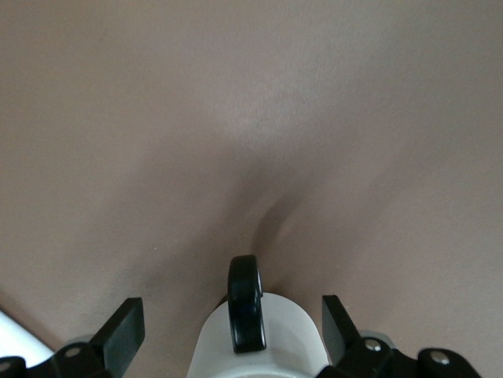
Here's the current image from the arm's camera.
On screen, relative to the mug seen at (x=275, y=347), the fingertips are higher.
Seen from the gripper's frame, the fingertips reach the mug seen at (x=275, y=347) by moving 22 mm to the right, 20 mm down and 11 mm back.
